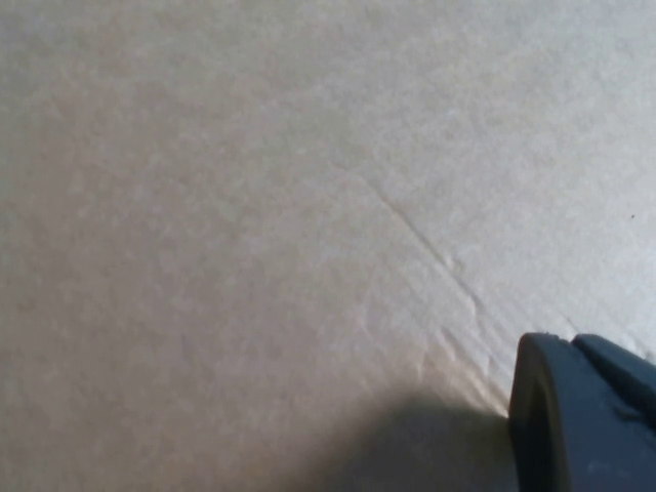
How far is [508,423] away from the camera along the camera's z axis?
4.81 inches

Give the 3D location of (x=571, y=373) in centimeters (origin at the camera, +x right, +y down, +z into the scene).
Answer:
(3.9, 1.9, 10.1)

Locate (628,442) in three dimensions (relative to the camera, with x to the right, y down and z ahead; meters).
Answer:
(0.039, 0.025, 0.083)

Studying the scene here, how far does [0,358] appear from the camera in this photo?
0.363 feet

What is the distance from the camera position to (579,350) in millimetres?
111

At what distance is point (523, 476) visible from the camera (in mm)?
110

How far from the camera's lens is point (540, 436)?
0.100 metres

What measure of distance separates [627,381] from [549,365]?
0.012 meters

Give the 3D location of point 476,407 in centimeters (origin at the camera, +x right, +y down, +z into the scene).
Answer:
(3.1, 3.3, 13.3)

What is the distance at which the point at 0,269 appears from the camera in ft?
0.388

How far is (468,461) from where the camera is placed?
125mm

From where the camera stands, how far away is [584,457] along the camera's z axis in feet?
0.260

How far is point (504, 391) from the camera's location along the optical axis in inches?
5.16

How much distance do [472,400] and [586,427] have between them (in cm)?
4.8
